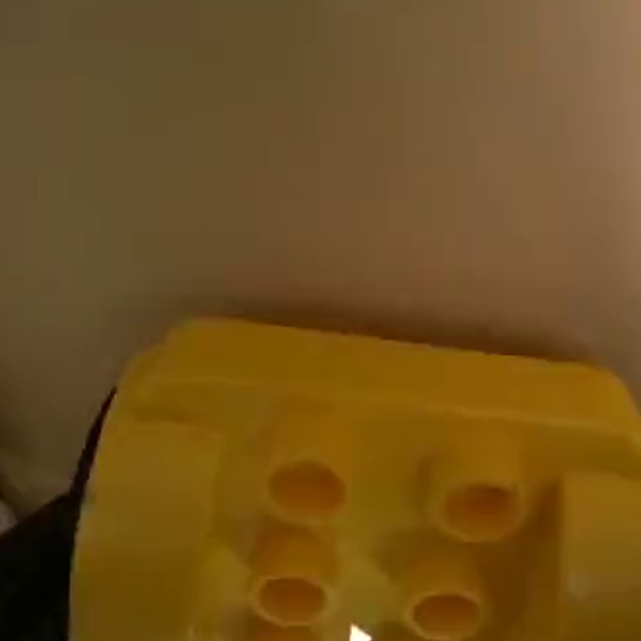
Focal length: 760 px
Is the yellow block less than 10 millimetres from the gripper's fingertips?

no

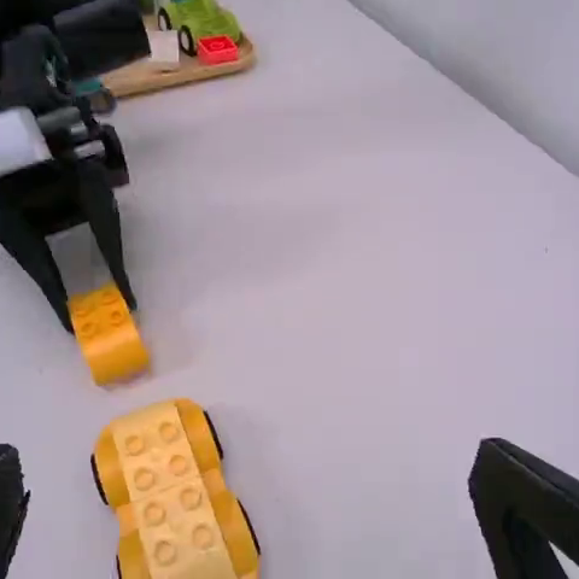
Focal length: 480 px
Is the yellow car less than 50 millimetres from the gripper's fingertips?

no

